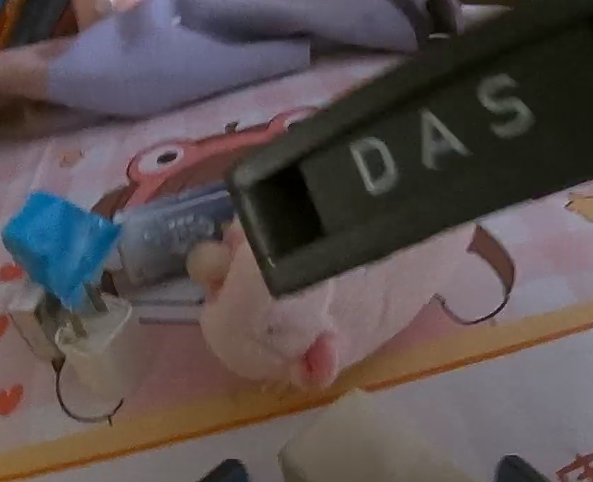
> Of the spot at pixel (x=261, y=81) and the spot at pixel (x=589, y=326), which sits deeper in the scene?
the spot at pixel (x=261, y=81)
> How far is the spot at pixel (x=484, y=357) from where the picture was taken in cm? Roughly is fine. Write numbers in words.
eighteen centimetres
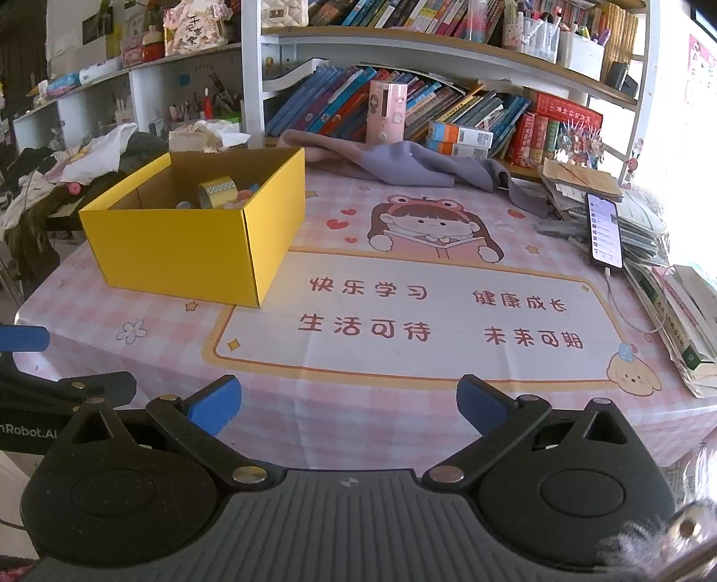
> Of the spot at pixel (x=169, y=81) and the spot at pixel (x=152, y=55), which sits deeper in the scene?
the spot at pixel (x=169, y=81)
> How far is the spot at pixel (x=238, y=236) from where the picture was taken in cm? Roughly is fine. Write numbers in words.
twenty-nine centimetres
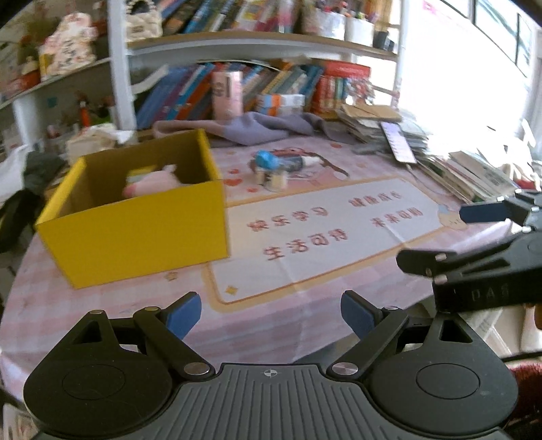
> Of the spot at pixel (x=159, y=54) and the spot at pixel (x=397, y=197), which sits deeper in the scene?
the spot at pixel (x=159, y=54)
> How far is the spot at pixel (x=182, y=50) from where the picture was taken in cm? Roughly is fine. Write numbers in words.
sixty-eight centimetres
